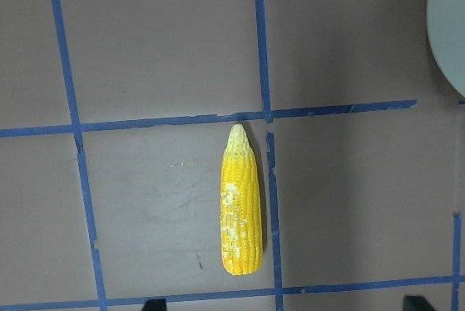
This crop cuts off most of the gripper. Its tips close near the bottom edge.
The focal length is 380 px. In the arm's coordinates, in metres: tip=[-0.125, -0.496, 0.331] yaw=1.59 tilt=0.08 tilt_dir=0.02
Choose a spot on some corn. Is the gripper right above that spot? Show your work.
Corn: pixel (241, 227)
Spot straight below the gripper: (261, 164)
Offset right in the image ~ -0.026 m
Offset up in the image ~ -0.070 m
Image right, in the arm's axes = (cos(yaw), sin(yaw)) = (cos(1.59), sin(1.59)) = (-0.019, 1.000)
Image up, in the arm's axes = (-sin(yaw), cos(yaw)) = (-1.000, -0.019)
Move = offset right * image right + offset up * image up = -0.026 * (-0.019, 1.000) + (-0.070) * (-1.000, -0.019) = (0.070, -0.025) m
Goal = tip + move = (-0.125, -0.496) + (0.070, -0.025) = (-0.055, -0.521) m
Length of the move = sqrt(0.070**2 + (-0.025)**2) = 0.074 m
Lined up (within 0.02 m)? 0.074 >= 0.02, so no
